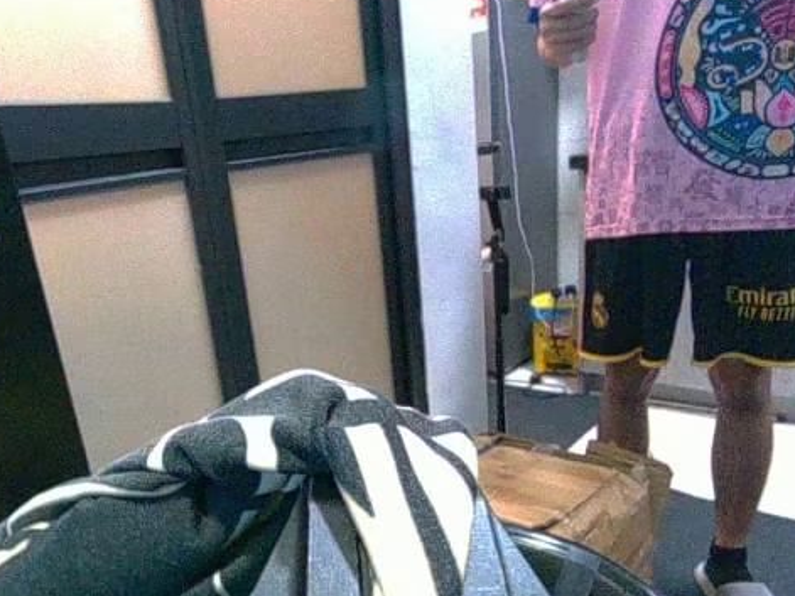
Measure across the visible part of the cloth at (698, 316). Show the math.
Real size: about 21.9 cm
Edge pixels: (698, 235), (699, 363)
Size in the image = sqrt((699 - 698)^2 + (363 - 235)^2) = 128 px
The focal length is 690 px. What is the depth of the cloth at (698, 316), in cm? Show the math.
Distance from the camera = focal length * real size / size in the image = 690 * 21.9 / 128 = 118.1 cm
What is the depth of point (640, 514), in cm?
98.1
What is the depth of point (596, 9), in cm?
112.1
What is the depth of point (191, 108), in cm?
89.3
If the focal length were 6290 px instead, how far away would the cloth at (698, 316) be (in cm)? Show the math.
Distance from the camera = focal length * real size / size in the image = 6290 * 21.9 / 128 = 1076.2 cm
